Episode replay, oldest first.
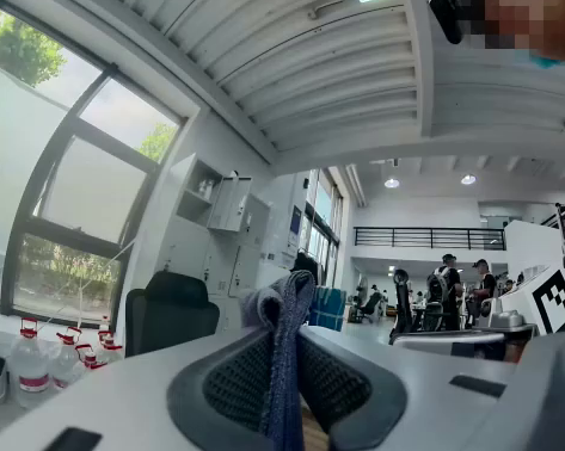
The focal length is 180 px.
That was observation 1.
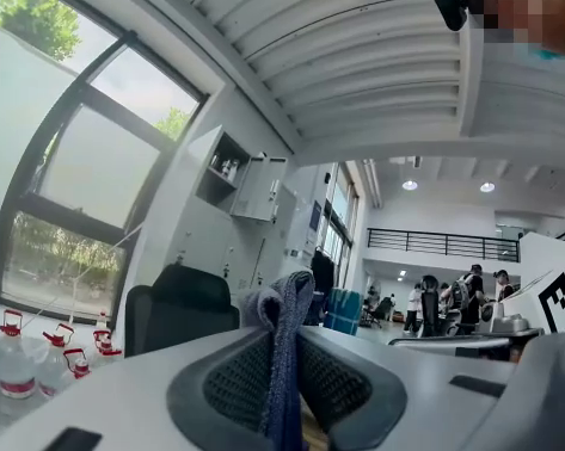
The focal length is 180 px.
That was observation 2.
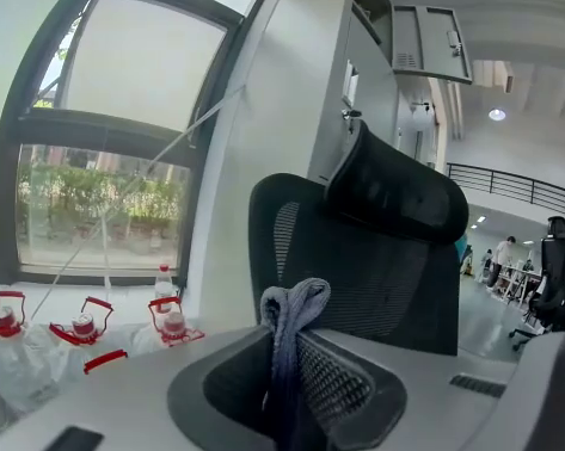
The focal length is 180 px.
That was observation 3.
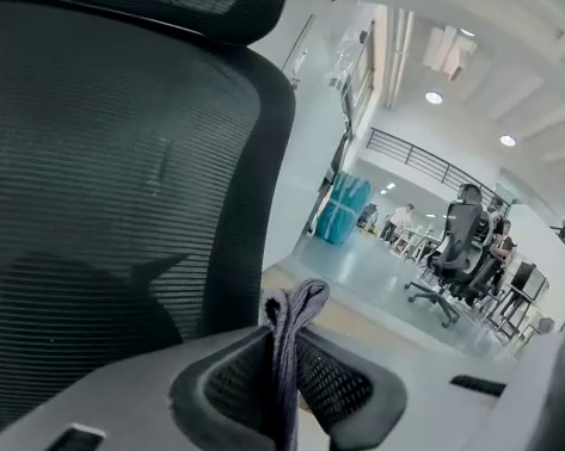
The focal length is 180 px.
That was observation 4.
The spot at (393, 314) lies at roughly 1.15 m from the camera.
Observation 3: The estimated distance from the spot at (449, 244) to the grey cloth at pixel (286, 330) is 0.46 m.
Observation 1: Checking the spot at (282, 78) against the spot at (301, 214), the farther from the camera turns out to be the spot at (301, 214).
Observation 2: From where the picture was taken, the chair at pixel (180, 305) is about 0.71 m away.
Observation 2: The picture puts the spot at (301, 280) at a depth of 0.10 m.
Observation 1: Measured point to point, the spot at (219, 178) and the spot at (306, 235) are 3.30 m apart.
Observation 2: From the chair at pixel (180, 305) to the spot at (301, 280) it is 0.84 m.
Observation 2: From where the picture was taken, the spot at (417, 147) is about 1.63 m away.
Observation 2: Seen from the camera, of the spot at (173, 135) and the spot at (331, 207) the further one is the spot at (331, 207).
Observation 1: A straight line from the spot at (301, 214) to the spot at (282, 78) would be 2.37 m long.
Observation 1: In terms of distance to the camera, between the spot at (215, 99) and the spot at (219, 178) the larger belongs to the spot at (215, 99).
